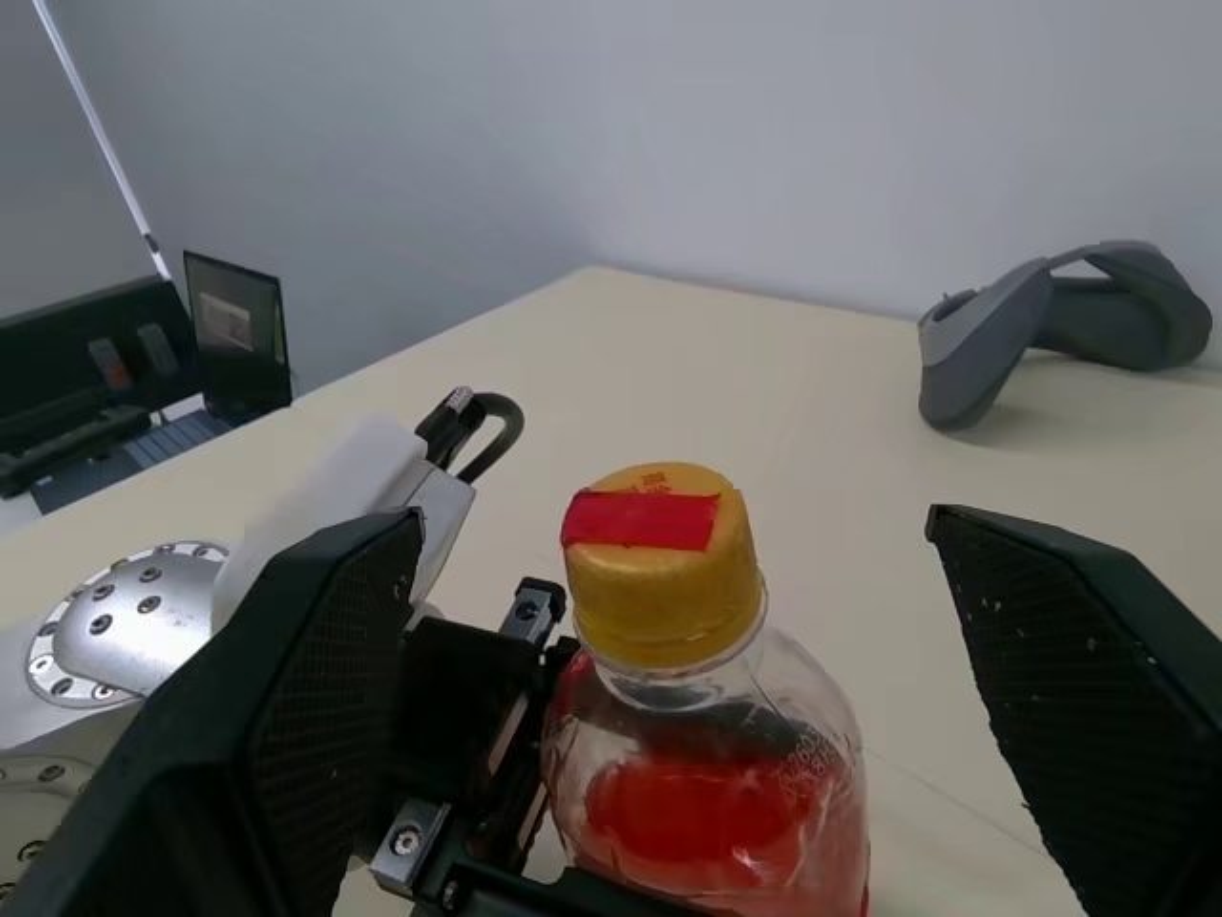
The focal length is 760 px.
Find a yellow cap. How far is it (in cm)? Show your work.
Pixel: (652, 606)
Endpoints: (569, 584), (752, 547)
Apparent size = sqrt((752 - 569)**2 + (584 - 547)**2) = 187 px
True size ~ 2.8 cm
Distance from the camera = focal length * true size / apparent size = 760 * 2.8 / 187 = 11.4 cm
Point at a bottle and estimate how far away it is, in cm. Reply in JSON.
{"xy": [707, 774], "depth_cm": 12.4}
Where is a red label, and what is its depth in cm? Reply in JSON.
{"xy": [604, 516], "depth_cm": 11.5}
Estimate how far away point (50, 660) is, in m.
0.185
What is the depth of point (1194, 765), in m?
0.061
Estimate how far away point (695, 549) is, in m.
0.106
